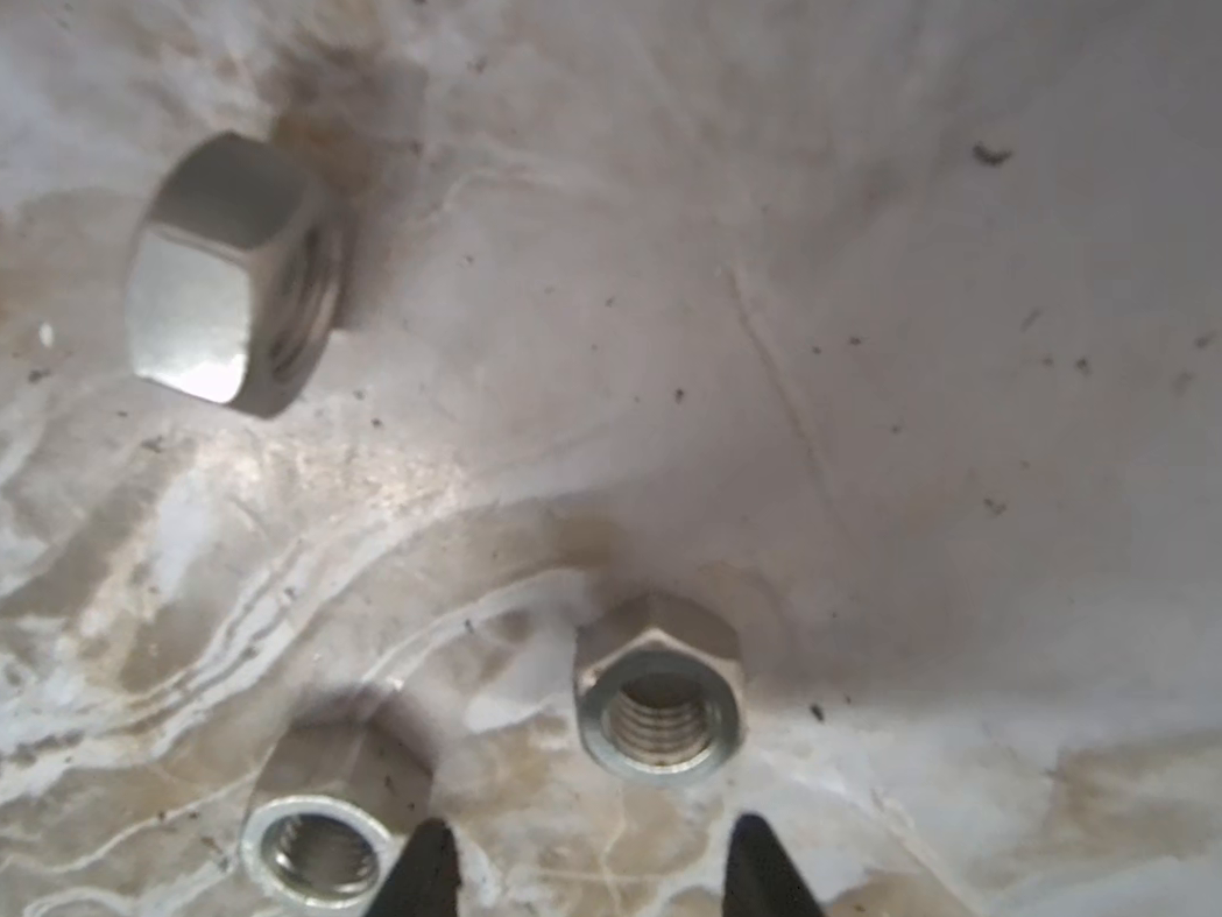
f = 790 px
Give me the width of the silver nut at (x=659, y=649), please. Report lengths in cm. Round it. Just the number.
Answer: 2
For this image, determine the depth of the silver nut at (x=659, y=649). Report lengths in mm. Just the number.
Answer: 98
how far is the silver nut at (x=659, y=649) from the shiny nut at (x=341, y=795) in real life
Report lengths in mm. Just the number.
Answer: 48
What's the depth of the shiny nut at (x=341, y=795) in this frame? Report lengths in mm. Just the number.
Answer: 106
